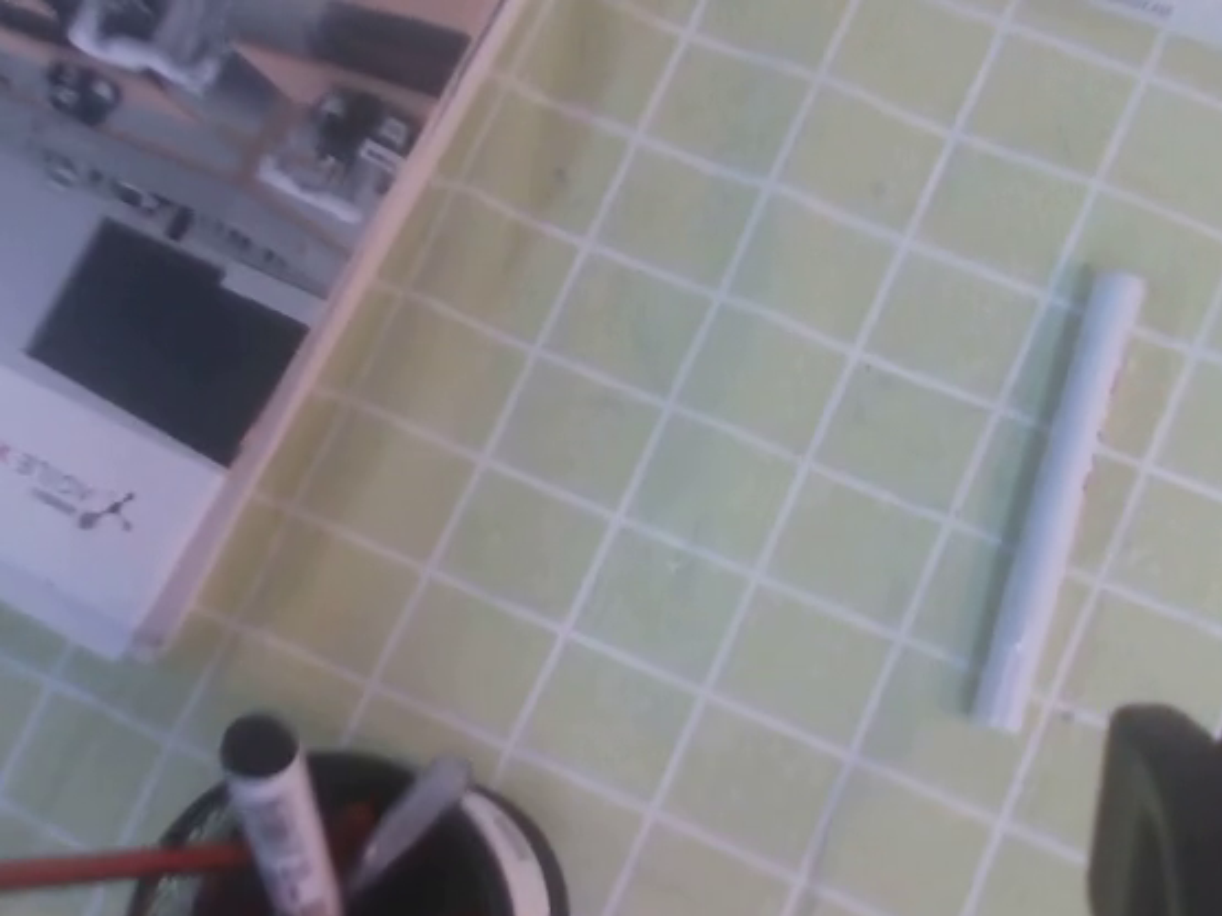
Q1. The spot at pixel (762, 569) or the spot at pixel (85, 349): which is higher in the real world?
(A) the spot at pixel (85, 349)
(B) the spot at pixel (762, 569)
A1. (A)

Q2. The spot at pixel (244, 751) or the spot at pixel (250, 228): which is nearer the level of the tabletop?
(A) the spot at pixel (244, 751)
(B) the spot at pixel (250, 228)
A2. (B)

